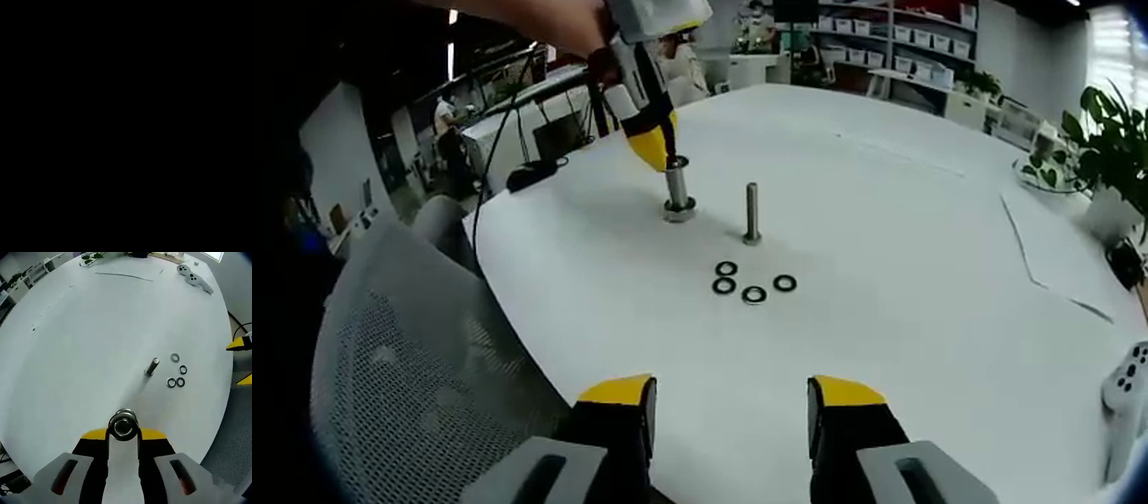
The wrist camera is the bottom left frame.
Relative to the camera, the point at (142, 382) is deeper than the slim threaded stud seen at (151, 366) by 1.6 in.
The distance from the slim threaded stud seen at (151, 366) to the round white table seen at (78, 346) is 6.2 in.
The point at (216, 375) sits 7.7 in from the camera.
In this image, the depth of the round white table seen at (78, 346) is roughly 8.6 in.
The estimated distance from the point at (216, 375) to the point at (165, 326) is 6.4 in.
